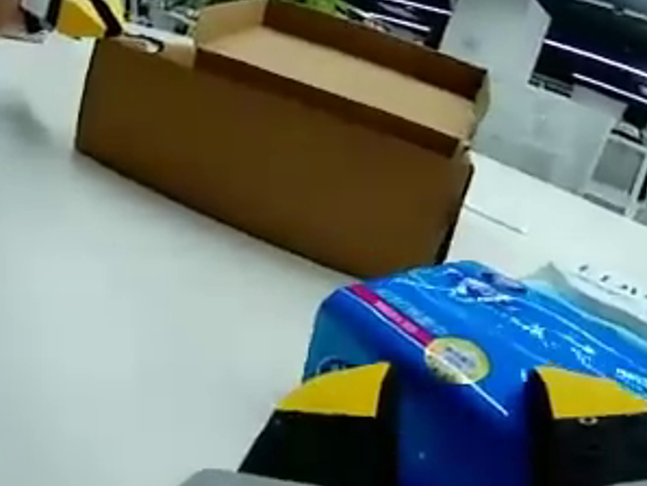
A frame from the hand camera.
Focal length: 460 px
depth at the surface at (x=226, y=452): 13.6 centimeters
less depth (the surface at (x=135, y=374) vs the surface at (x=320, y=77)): The surface at (x=135, y=374)
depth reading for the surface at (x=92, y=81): 30.3 centimeters
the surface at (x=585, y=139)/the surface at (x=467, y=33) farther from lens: The surface at (x=467, y=33)
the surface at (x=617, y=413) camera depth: 7.9 centimeters
